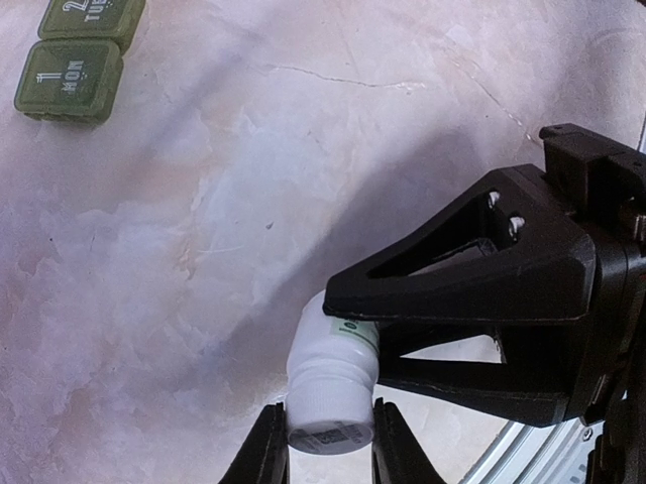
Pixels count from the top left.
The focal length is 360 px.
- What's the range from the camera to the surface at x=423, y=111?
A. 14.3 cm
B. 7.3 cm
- A
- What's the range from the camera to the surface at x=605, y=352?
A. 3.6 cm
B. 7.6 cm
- B
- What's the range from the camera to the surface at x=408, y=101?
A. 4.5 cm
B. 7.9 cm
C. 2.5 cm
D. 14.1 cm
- D
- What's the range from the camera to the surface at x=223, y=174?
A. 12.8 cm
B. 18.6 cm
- A
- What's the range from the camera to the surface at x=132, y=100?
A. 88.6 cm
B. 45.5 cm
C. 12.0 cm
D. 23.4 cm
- C
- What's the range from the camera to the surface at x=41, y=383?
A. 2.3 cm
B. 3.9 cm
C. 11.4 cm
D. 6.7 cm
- C
